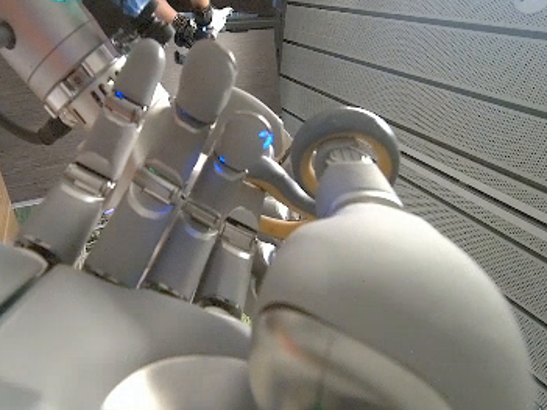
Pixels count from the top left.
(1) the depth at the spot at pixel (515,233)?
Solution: 1.380 metres.
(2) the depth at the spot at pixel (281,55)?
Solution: 2.263 metres.
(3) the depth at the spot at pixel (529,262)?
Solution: 1.365 metres.
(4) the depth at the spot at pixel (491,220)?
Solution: 1.436 metres.
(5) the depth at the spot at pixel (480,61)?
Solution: 1.364 metres.
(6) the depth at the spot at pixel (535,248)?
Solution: 1.343 metres.
